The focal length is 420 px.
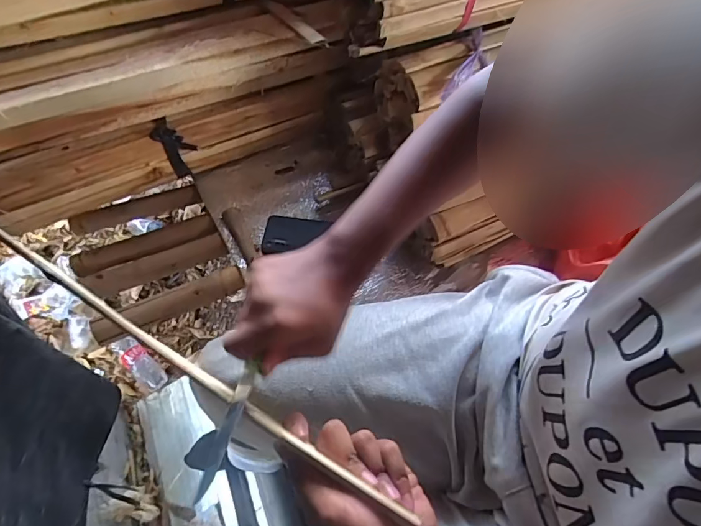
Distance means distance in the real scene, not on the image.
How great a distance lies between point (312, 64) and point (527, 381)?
0.644 meters

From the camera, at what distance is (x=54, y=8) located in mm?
643

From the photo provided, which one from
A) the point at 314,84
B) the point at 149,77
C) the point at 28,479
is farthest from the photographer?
the point at 314,84

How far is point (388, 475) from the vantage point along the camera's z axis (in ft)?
1.020

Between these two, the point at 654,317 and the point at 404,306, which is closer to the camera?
the point at 654,317

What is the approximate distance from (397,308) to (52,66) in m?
0.662

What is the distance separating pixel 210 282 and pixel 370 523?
1.588 feet

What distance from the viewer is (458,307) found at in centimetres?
51.0

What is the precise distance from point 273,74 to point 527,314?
0.585m

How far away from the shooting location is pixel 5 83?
0.637 meters

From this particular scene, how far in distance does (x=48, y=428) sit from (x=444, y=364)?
457 millimetres

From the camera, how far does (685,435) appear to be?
234 mm

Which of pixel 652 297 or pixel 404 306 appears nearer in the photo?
pixel 652 297

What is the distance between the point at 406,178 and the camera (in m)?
0.390

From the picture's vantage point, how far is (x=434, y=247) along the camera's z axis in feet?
2.047

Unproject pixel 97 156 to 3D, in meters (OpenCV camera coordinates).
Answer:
(-0.404, -0.170, 0.670)

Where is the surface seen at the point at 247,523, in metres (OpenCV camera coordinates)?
(-0.229, 0.581, 0.936)

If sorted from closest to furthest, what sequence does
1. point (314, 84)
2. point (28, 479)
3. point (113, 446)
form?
point (28, 479) < point (314, 84) < point (113, 446)

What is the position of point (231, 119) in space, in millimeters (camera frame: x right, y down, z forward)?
(-210, -254, 742)

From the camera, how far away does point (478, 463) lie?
427mm

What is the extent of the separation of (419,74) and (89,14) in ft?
1.766

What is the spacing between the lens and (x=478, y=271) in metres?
0.707

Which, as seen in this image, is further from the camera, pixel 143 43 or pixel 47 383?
pixel 143 43
